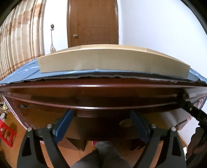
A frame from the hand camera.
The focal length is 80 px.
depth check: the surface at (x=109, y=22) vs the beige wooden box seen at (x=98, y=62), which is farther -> surface at (x=109, y=22)
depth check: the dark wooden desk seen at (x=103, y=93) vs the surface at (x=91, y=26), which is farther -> surface at (x=91, y=26)
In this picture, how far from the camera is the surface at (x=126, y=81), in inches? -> 3.0
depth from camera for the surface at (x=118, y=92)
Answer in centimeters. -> 7.6
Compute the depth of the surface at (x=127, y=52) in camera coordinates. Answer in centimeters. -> 7.9
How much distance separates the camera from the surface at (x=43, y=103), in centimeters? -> 9.2
